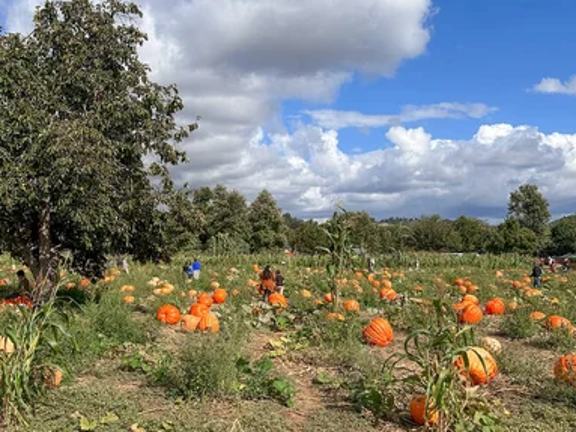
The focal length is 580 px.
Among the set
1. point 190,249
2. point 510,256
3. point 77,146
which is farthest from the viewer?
point 190,249

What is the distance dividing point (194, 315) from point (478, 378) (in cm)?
523

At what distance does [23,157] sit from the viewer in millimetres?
8887

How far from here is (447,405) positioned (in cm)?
541

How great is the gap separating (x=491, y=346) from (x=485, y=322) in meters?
3.73

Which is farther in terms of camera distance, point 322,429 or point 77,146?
point 77,146

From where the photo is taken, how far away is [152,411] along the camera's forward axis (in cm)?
572

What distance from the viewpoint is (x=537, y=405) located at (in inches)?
249

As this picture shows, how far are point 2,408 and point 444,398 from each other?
4.20 meters

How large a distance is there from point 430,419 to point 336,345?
3.29 m

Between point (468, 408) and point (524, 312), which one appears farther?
point (524, 312)

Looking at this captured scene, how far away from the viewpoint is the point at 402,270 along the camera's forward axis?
80.7 ft

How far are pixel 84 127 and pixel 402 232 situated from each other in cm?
3823

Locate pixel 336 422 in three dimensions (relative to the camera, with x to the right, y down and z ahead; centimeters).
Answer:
(48, 207, 580)

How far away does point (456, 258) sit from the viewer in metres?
33.7

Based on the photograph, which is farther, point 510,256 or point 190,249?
point 190,249

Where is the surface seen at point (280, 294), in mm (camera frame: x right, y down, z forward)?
(-188, 1814, 13347)

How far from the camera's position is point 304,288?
16245 mm

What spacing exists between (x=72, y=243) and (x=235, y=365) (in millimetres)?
5647

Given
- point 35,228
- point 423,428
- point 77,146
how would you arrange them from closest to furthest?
point 423,428 → point 77,146 → point 35,228

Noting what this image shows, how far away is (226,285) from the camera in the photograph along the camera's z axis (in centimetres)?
1575

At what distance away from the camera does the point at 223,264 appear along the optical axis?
25.3 meters

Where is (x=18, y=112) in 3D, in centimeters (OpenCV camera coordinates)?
(-435, -168, 909)
